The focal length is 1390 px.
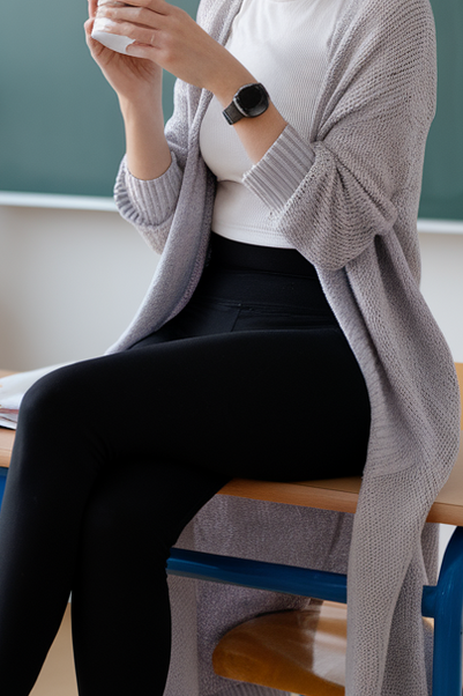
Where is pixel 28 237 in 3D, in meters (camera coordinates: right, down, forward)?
(-0.51, -0.28, 3.50)

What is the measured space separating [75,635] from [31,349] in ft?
7.07

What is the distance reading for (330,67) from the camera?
5.39ft

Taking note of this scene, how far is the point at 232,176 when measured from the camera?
1.74 m

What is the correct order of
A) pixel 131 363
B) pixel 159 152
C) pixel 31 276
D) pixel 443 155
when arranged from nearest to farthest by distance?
pixel 131 363, pixel 159 152, pixel 443 155, pixel 31 276

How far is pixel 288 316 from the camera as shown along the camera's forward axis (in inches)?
65.8

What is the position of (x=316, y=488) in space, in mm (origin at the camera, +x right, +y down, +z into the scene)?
(91, 149, 1502)

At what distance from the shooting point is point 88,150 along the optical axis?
322cm

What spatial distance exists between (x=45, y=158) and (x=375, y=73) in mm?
1777

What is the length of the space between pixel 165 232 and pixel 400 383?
1.35 feet

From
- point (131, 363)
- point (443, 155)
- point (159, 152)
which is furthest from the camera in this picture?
point (443, 155)

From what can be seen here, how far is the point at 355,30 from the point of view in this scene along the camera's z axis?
1644 mm

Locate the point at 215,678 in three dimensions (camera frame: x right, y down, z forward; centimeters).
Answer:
(-2, 45, 191)

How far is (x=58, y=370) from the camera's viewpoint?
1489 mm

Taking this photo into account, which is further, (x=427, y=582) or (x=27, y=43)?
(x=27, y=43)

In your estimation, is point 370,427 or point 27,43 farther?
point 27,43

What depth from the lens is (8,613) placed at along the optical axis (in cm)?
140

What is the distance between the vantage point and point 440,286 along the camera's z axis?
306cm

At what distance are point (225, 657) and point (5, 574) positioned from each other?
1.59ft

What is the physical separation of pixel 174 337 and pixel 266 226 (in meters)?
0.20

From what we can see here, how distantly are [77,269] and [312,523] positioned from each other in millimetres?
1682

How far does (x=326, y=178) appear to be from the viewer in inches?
60.1

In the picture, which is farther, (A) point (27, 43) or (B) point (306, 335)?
(A) point (27, 43)
